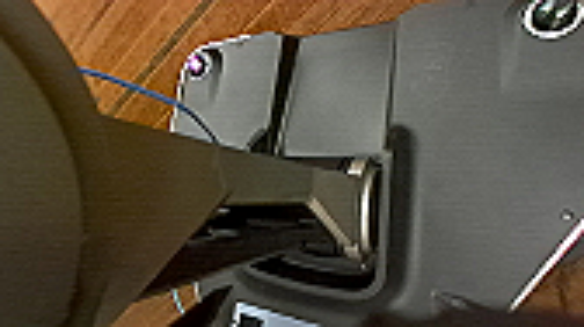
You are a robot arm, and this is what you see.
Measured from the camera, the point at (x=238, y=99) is 0.550 meters away.
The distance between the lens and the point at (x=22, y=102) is 0.074 meters.
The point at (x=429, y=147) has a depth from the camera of 0.394 meters.
